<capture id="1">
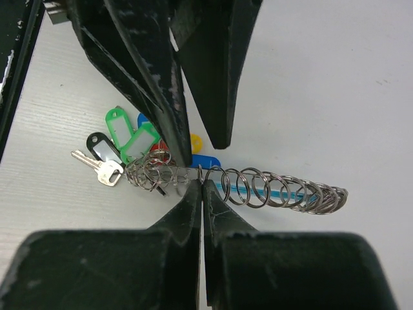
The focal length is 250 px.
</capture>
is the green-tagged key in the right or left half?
Left.
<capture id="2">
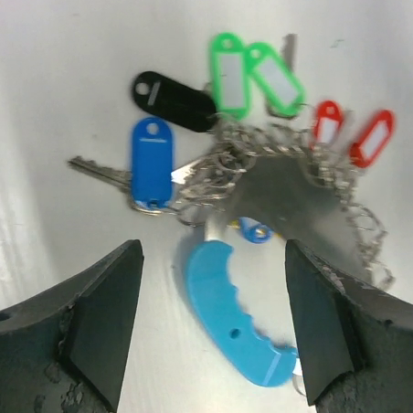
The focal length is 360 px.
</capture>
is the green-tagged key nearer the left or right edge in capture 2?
Right.
